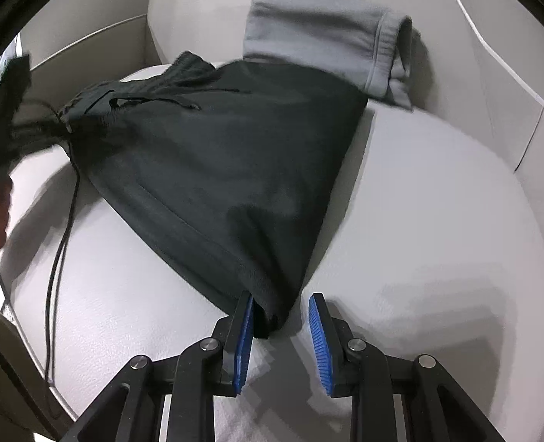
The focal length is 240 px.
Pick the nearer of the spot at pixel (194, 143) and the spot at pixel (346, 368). spot at pixel (346, 368)
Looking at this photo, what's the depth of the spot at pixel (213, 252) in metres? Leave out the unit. 0.142
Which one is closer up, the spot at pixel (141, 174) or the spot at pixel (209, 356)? spot at pixel (209, 356)
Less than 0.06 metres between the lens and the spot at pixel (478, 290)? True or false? False
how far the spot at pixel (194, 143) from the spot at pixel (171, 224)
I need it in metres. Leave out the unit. 0.084
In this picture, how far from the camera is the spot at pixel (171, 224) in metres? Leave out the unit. 0.158
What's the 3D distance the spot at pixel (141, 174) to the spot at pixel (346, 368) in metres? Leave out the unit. 0.210
